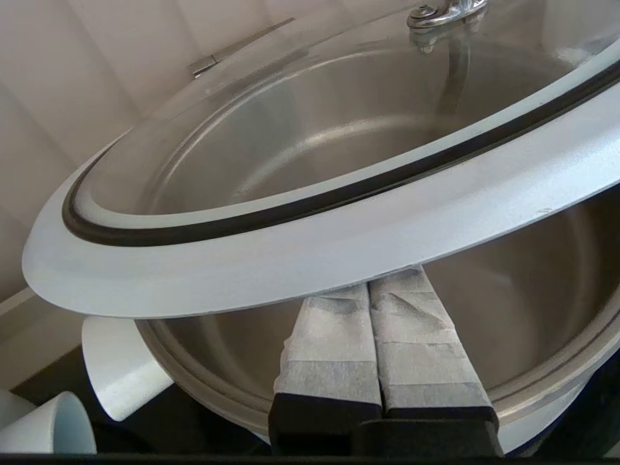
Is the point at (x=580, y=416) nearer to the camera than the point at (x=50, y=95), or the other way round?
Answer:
the point at (x=580, y=416)
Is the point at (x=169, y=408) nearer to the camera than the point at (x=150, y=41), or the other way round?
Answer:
the point at (x=169, y=408)
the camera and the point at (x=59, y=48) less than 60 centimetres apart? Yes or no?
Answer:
yes
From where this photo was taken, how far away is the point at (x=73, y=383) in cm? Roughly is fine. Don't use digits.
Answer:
thirty-three centimetres
